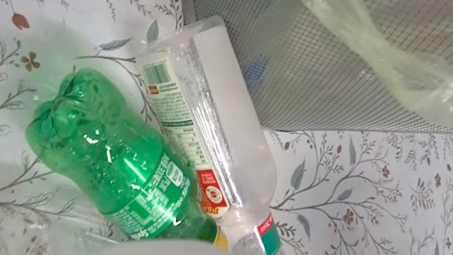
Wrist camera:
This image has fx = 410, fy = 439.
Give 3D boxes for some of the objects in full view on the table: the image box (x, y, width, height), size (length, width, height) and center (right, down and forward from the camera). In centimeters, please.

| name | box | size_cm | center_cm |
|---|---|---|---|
| green plastic bottle | [26, 69, 191, 173] | [13.7, 5.2, 6.2] | [-7.0, 3.0, 26.9] |

